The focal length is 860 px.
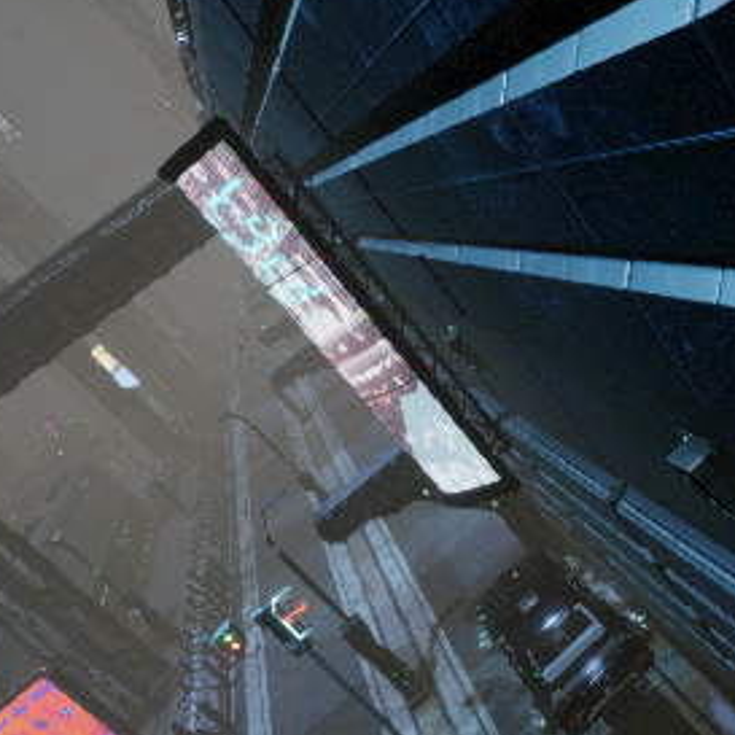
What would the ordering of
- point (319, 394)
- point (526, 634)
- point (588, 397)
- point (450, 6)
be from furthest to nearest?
point (319, 394), point (526, 634), point (588, 397), point (450, 6)

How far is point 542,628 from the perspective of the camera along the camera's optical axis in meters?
14.3

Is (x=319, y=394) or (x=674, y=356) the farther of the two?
(x=319, y=394)

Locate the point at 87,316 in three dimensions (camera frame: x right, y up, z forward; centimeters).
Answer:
(-736, 131, 2637)

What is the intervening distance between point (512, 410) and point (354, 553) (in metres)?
17.7

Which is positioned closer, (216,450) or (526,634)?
(526,634)

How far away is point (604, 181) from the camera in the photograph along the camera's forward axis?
3038mm

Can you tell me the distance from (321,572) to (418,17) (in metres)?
26.7

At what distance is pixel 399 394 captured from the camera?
35606 millimetres

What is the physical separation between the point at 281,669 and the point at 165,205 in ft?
43.6

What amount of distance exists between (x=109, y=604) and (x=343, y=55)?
120 ft

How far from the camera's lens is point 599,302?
13.4 feet

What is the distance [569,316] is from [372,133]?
297 centimetres

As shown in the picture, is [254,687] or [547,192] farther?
[254,687]

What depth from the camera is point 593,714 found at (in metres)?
12.8

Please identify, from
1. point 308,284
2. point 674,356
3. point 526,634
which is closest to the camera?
point 674,356

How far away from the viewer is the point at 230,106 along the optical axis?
42.6 feet

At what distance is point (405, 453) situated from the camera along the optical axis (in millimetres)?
17351

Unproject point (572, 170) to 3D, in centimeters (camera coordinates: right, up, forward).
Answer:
(79, 75, 325)

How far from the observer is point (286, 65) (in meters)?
6.96

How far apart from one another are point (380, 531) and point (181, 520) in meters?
22.1

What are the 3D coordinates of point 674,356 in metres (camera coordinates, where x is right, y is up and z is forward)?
(1.37, 0.05, 3.64)

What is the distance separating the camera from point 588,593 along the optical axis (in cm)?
1491
